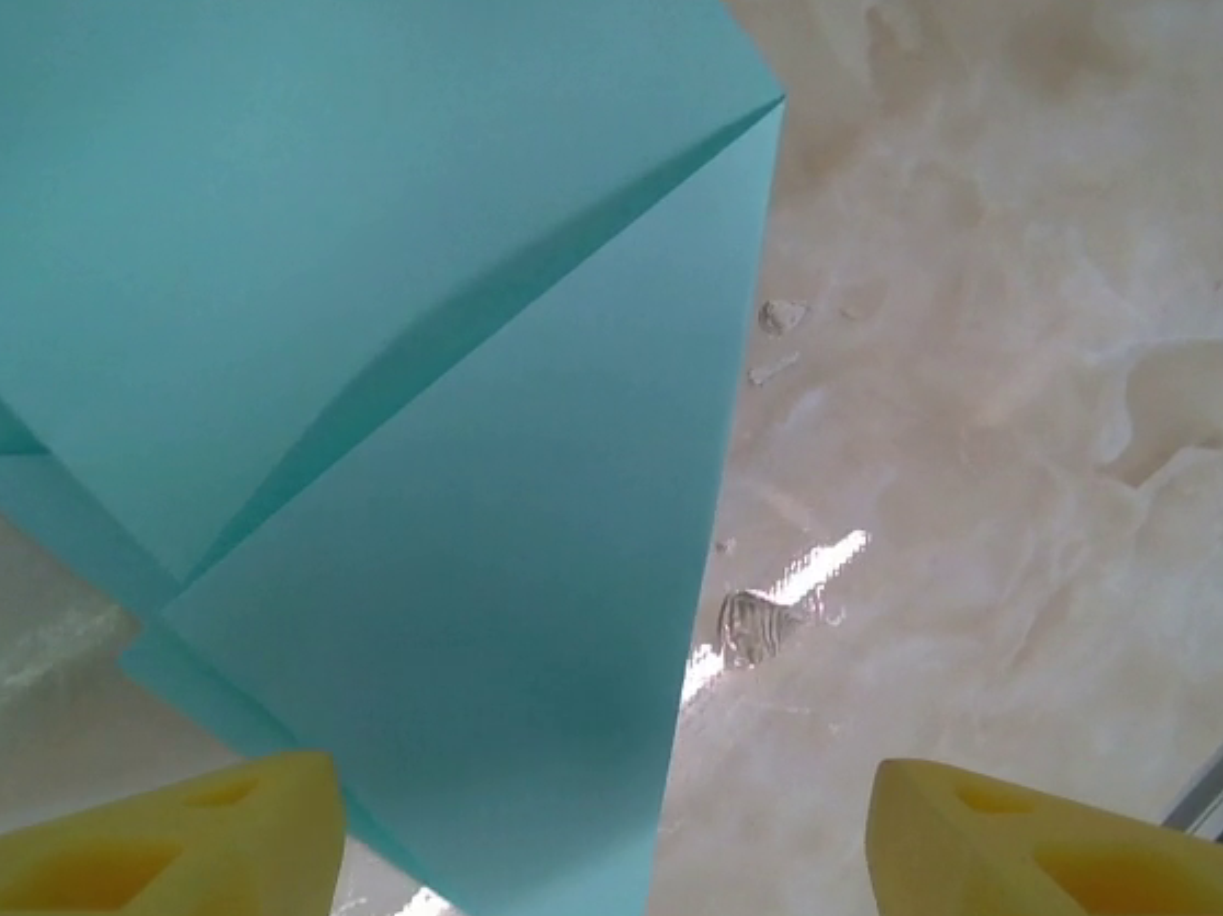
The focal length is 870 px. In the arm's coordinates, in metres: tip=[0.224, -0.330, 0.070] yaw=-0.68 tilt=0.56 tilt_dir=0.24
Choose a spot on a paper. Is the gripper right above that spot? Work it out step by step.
Paper: at (334, 268)
Where the gripper would land: (560, 750)
Gap right in the picture ≈ -0.028 m
Gap up in the picture ≈ 0.057 m
Picture right, in the arm's axes = (cos(yaw), sin(yaw)) = (cos(-0.68), sin(-0.68)) = (0.778, -0.629)
Picture up, in the arm's axes = (-sin(yaw), cos(yaw)) = (0.629, 0.778)
Move = gap right × picture right + gap up × picture up = -0.028 × (0.778, -0.629) + 0.057 × (0.629, 0.778) = (0.014, 0.062) m
Target = tip + move = (0.224, -0.330) + (0.014, 0.062) = (0.238, -0.268) m
Distance to move = √(0.014² + 0.062²) = 0.064 m
Lined up (within 0.02 m)? 0.064 ≥ 0.02, so no
